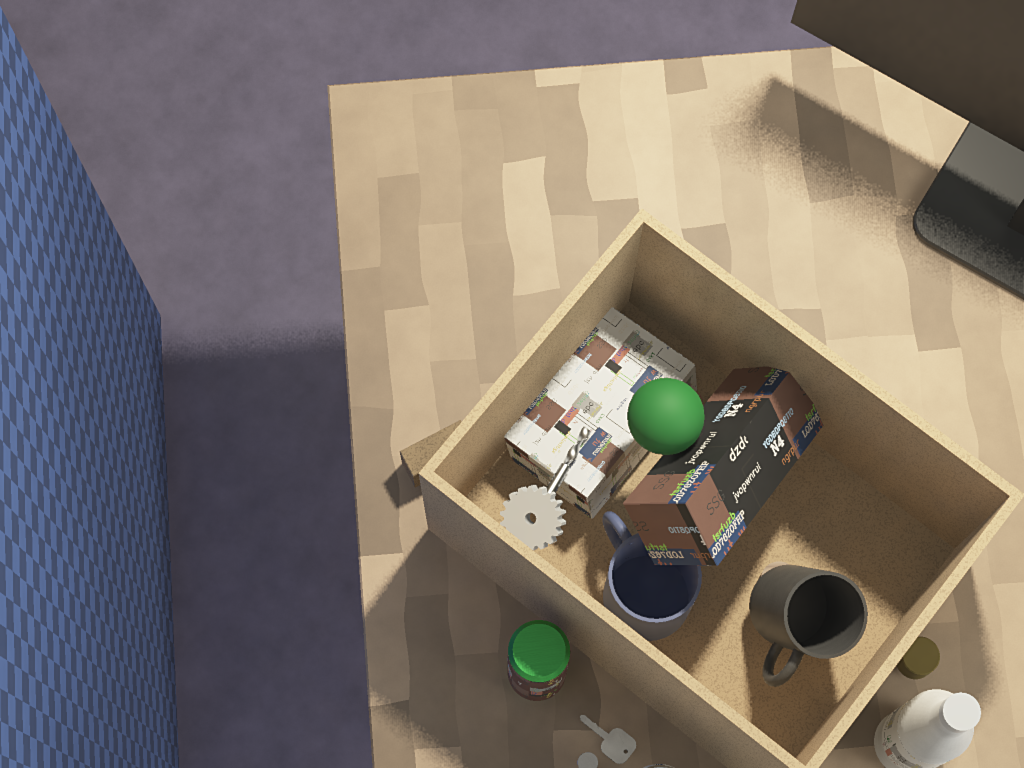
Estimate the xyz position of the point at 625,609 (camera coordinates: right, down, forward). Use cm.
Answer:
(9.8, 19.5, 178.8)

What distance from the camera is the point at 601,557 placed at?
6.253 ft

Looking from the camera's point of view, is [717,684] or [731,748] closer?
[731,748]

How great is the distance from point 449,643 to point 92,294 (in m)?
0.601

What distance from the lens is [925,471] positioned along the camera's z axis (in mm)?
1793

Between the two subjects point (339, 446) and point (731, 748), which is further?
point (339, 446)

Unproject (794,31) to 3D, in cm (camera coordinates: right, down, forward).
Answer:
(38.6, -48.2, 282.3)

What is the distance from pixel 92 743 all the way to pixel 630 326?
0.659 m

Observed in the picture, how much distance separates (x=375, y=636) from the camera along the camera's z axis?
74.32 inches

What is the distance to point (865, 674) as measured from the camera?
1.784 metres

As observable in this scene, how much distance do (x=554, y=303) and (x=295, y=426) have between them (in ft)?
2.533

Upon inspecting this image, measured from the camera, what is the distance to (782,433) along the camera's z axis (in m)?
1.812

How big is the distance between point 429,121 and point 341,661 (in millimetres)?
832

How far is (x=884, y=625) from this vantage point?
74.39 inches

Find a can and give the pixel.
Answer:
[538, 660]

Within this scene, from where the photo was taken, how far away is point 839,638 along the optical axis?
1.797 meters

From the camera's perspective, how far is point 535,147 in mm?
2021

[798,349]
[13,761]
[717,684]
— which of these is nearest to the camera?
[13,761]

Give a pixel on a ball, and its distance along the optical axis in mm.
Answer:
(665, 416), 1749 mm
